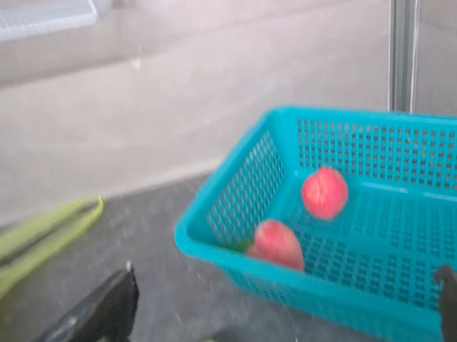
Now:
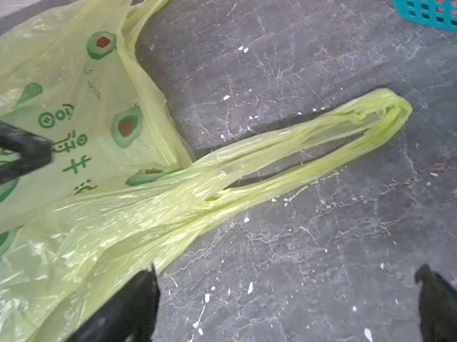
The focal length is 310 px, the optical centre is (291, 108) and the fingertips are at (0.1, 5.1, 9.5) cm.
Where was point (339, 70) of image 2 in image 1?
[186, 338]
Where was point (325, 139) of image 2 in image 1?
out of view
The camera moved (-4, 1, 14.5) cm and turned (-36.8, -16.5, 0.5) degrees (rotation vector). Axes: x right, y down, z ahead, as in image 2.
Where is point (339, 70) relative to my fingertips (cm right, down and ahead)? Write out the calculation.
Match in image 1: (186, 338)
Lens distortion: small
Without the rotation = (186, 338) rotated by (36.8, 16.5, -0.5) degrees = (293, 102)
Disparity in x = 293 - 339 = -46 px
Pixels from centre = 293 - 291 = 2 px
Depth = (focal length * move right - pixels from centre * move ahead) / disparity = (310 * (-4) - 2 * 14.5) / (-46) = (-1240 - 29) / (-46) = -1269 / (-46) = 27.6 cm
Right of the camera ~ 4.2 cm
Down from the camera ~ -3.1 cm
Offset = (right, down, depth) - fingertips = (4.2, -3.1, 27.6) - (0.1, 5.1, 9.5) = (4.1, -8.2, 18.1) cm
Would closing now pinch that exact spot? no
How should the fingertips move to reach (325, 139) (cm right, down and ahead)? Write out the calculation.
Match in image 1: out of view, so can't triangulate
Depth by eye ~ 24.1 cm
Right of the camera = (x - centre x) * depth / focal length = (325 - 291) * 24.1 / 310 = 2.6 cm
Down from the camera = (y - centre y) * depth / focal length = (139 - 108) * 24.1 / 310 = 2.4 cm
Offset = (right, down, depth) - fingertips = (2.6, 2.4, 24.1) - (0.1, 5.1, 9.5) = (2.5, -2.7, 14.6) cm
Would closing now pinch that exact spot? no
